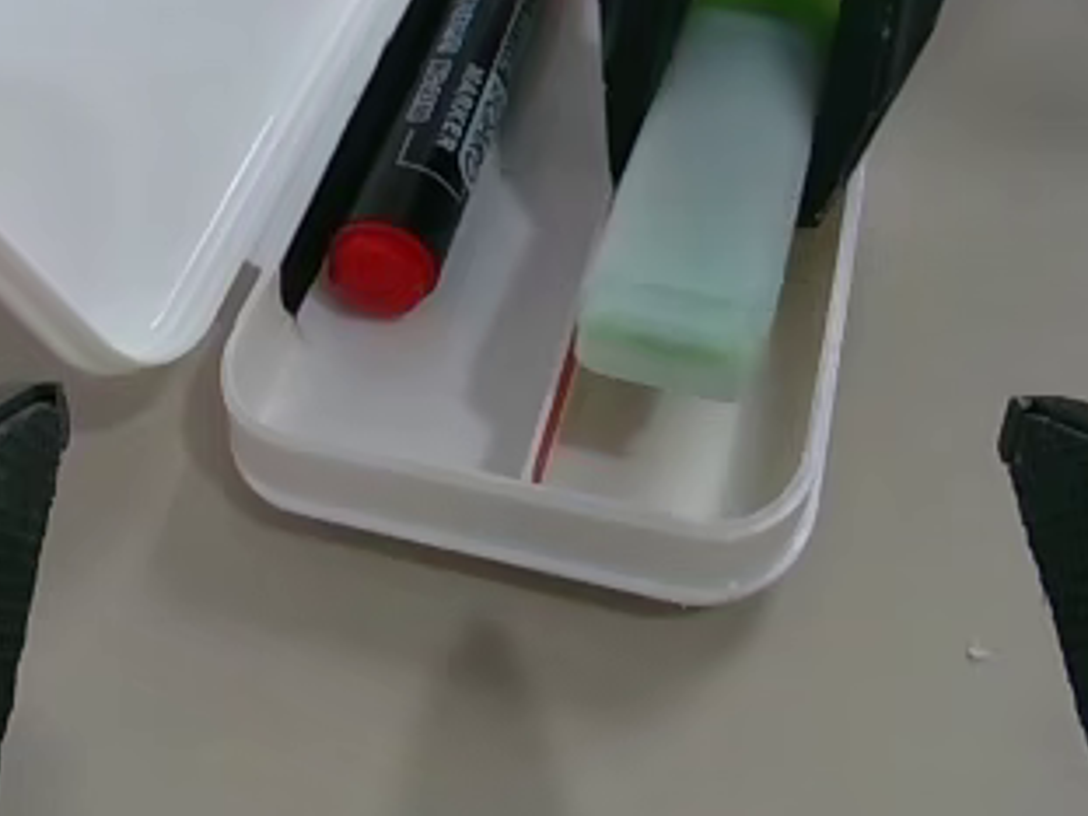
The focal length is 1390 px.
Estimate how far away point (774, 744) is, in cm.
17.0
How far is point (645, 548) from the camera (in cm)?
17.9
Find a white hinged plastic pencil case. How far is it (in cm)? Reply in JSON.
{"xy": [537, 516], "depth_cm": 18.1}
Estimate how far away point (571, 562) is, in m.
0.182
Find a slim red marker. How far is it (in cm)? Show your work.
Position in the image: (456, 96)
Endpoints: (419, 71), (501, 111)
Span in the image = √((501 - 419)² + (111 - 71)²) = 91 px
True span ≈ 1.5 cm
Depth = focal length · true span / span in the image = 1390 · 1.5 / 91 = 22.9 cm
